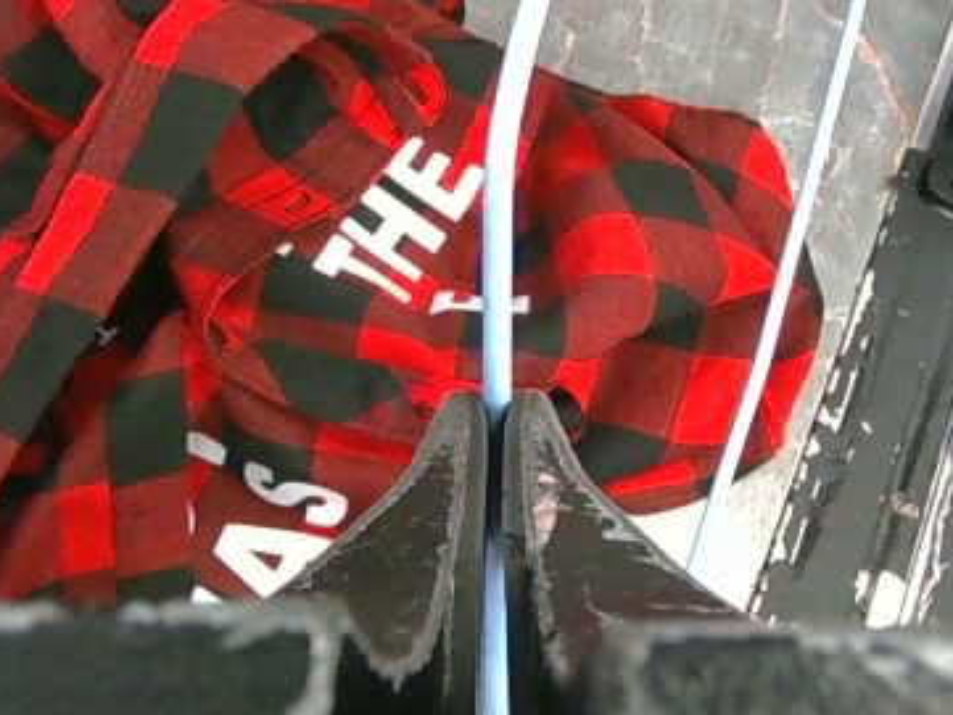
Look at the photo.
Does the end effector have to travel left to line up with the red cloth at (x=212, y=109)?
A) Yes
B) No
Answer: A
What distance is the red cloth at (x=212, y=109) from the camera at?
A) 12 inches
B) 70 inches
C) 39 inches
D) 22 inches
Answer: A
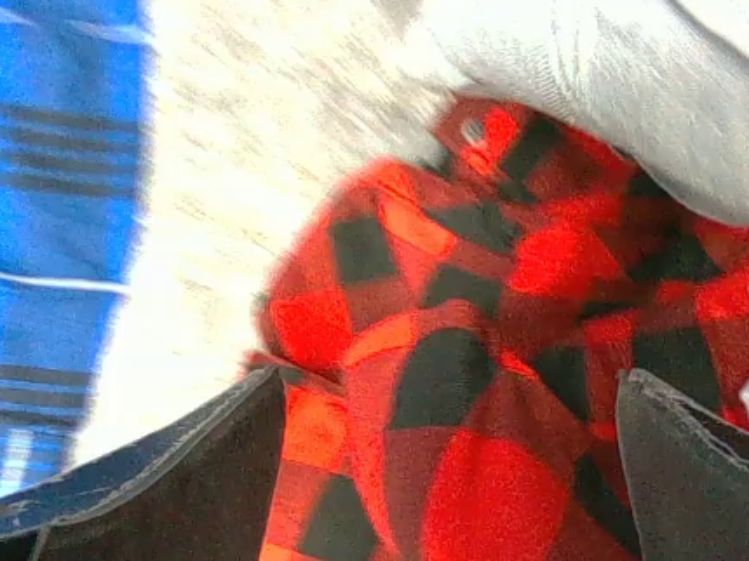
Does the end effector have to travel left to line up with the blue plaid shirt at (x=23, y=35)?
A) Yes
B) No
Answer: A
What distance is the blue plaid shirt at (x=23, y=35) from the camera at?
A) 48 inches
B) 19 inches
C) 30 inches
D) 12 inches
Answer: D
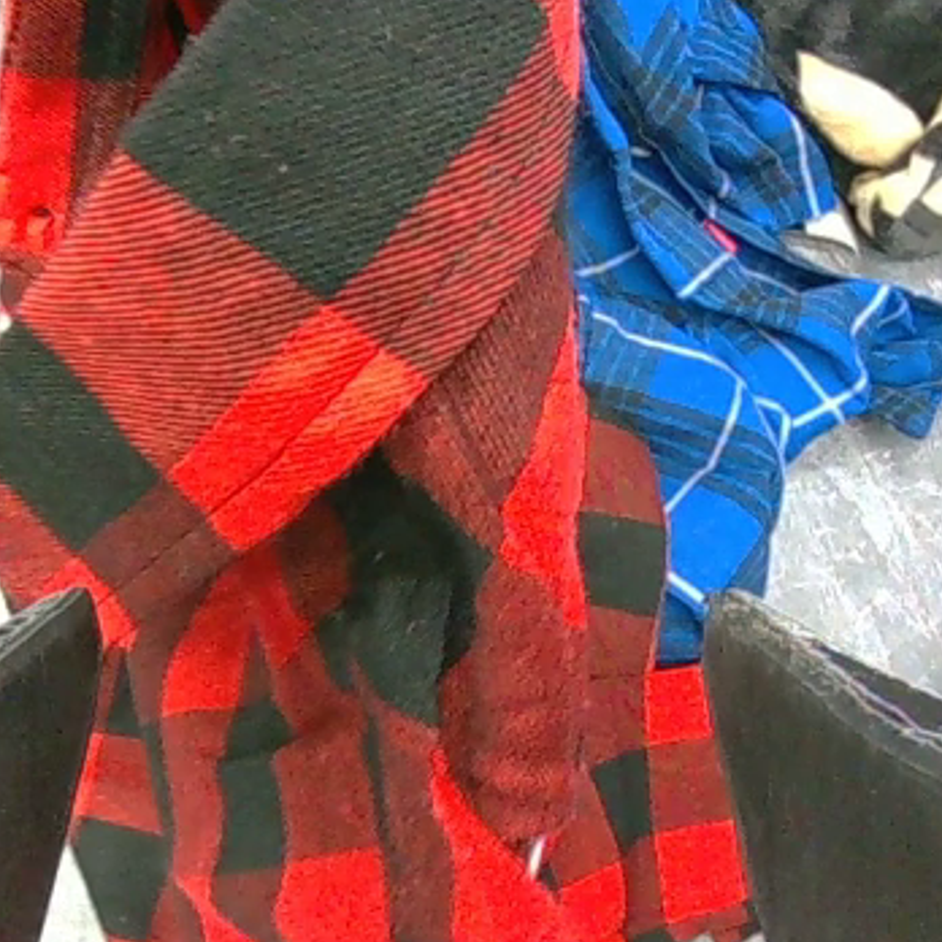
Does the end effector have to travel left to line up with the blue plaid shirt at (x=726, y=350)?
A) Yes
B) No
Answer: B
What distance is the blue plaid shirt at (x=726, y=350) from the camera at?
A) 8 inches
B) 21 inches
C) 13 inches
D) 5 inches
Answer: B
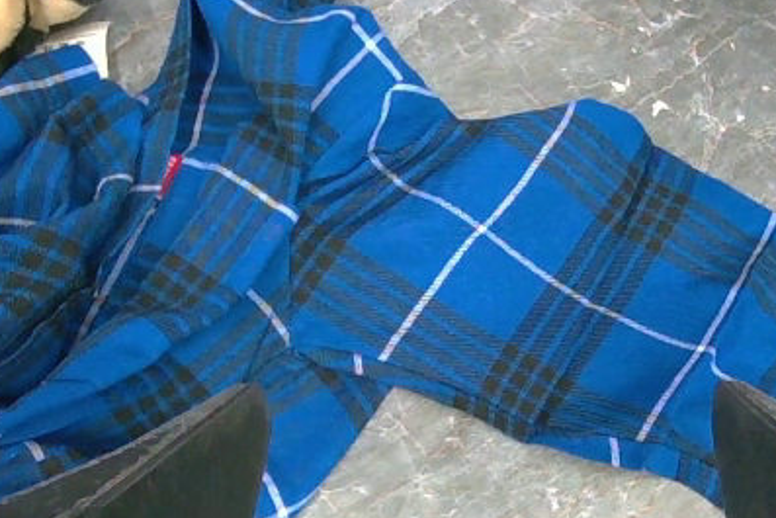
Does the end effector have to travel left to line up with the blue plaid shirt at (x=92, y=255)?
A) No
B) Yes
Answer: B
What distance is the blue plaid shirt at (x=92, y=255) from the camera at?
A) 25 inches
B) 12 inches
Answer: B
